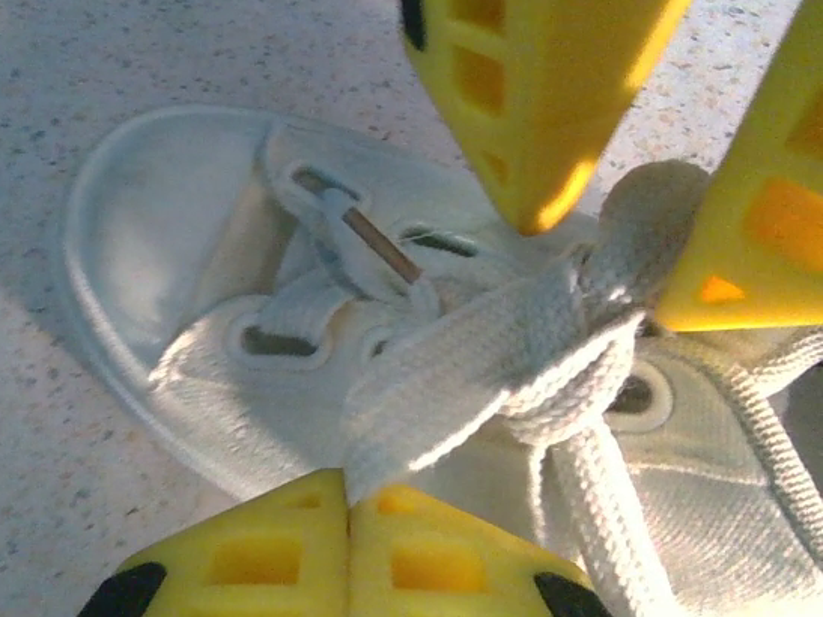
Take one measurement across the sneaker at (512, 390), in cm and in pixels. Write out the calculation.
Real size: about 13.9 cm
Opposite edges: (76, 338), (780, 422)
Apparent size = sqrt((780 - 76)^2 + (422 - 338)^2) = 709 px
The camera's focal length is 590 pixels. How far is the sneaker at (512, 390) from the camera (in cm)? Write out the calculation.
Distance from the camera = focal length * real size / apparent size = 590 * 13.9 / 709 = 11.6 cm
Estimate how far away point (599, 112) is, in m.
0.091
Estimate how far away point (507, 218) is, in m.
0.100
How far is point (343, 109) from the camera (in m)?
0.203
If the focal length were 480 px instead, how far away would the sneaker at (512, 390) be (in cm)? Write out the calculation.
Distance from the camera = focal length * real size / apparent size = 480 * 13.9 / 709 = 9.4 cm
